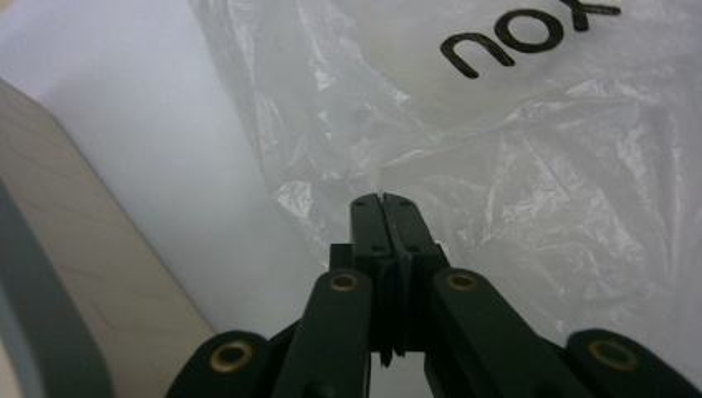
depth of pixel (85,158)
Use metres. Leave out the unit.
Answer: 0.200
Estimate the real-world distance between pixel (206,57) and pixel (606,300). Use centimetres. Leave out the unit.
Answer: 22.3
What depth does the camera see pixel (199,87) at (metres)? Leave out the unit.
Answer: 0.202
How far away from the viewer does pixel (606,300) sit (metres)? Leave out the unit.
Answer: 0.110
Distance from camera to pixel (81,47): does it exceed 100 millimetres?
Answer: Yes
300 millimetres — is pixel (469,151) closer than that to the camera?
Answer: Yes
